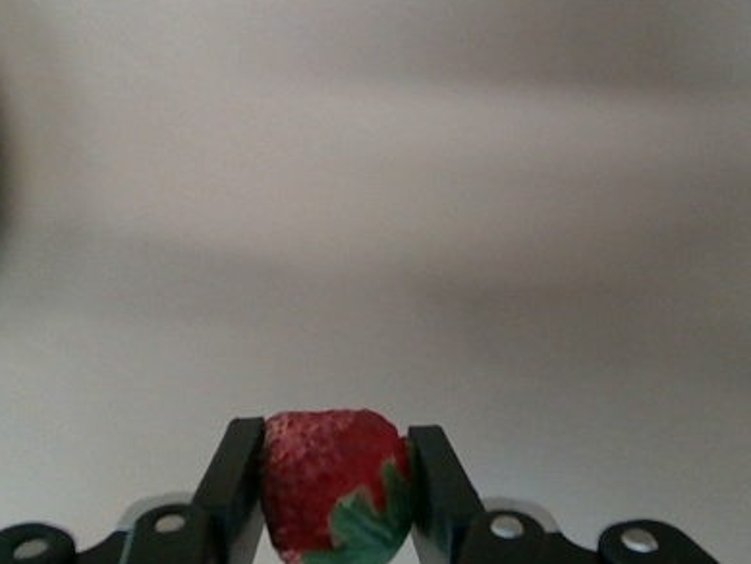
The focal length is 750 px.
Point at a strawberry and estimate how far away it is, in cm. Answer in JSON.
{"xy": [334, 476], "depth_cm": 13.6}
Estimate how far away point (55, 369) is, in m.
0.29
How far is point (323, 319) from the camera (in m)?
0.25
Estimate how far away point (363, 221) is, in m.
0.24
